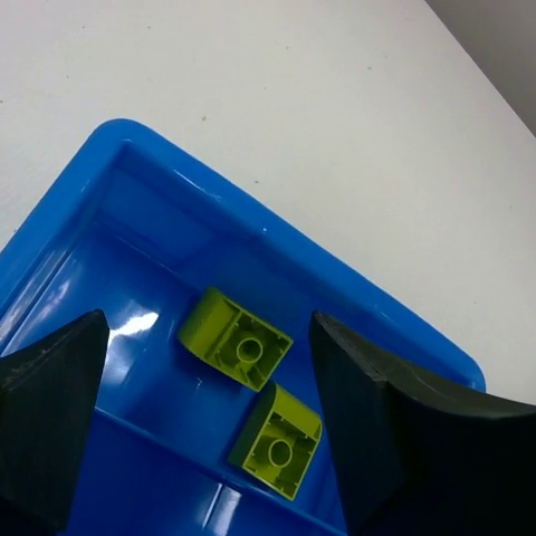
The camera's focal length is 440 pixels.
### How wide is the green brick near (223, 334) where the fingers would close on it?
3.1 centimetres.

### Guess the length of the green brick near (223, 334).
4.9 centimetres.

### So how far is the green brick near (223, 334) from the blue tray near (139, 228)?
6.4 centimetres.

